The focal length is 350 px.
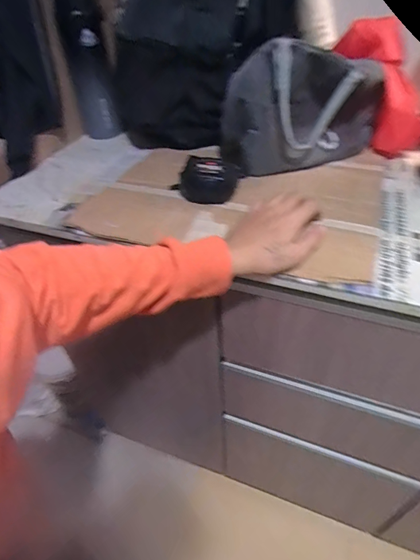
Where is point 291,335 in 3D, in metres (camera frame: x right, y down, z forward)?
(0.116, 0.079, 0.503)

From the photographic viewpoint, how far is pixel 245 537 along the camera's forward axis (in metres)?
0.906

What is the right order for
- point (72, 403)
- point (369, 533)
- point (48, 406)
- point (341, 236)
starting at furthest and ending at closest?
1. point (48, 406)
2. point (72, 403)
3. point (369, 533)
4. point (341, 236)

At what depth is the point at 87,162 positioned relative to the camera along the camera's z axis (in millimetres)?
655

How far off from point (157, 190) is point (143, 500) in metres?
0.950

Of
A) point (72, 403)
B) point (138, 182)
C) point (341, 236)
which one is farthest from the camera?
point (72, 403)

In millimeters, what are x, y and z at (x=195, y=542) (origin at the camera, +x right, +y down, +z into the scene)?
(-39, 707, 954)

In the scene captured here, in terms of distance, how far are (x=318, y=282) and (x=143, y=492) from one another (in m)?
0.978

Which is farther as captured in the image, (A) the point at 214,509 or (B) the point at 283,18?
(A) the point at 214,509

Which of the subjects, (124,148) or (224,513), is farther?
(224,513)

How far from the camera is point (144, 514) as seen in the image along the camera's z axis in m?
1.031

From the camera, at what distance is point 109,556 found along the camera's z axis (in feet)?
3.236

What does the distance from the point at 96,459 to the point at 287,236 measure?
108.8 cm

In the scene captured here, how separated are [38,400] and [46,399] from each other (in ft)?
0.081

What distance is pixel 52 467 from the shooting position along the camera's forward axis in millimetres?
1151

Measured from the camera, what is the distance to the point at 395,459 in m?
0.632

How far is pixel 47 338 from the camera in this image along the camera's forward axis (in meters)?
0.349

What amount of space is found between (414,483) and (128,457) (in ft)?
2.688

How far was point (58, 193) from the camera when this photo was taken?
56.6 centimetres

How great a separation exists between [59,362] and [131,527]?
543 millimetres

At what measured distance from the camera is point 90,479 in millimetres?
1125

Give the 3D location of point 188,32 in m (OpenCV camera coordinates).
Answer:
(-0.034, -0.392, 0.562)

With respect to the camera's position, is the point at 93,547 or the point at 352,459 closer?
the point at 352,459
